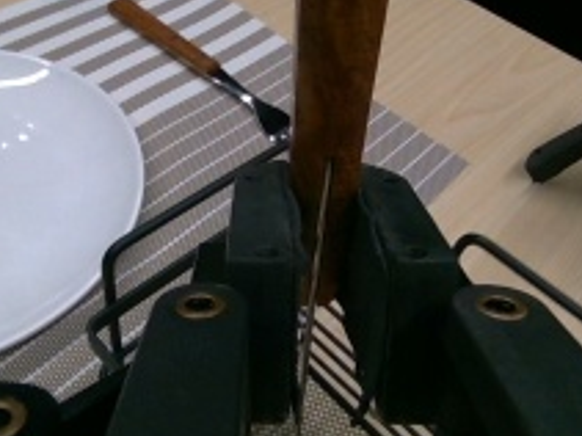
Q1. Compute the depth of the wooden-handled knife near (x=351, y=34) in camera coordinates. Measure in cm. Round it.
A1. 7 centimetres.

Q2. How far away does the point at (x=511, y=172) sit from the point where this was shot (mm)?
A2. 371 millimetres.

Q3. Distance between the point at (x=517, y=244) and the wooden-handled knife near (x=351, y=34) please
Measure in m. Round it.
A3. 0.29 metres.

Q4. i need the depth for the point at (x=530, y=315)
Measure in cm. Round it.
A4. 7 centimetres.

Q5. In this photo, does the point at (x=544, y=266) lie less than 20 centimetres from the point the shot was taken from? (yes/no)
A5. No.

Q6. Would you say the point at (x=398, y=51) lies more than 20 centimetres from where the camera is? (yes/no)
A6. Yes.

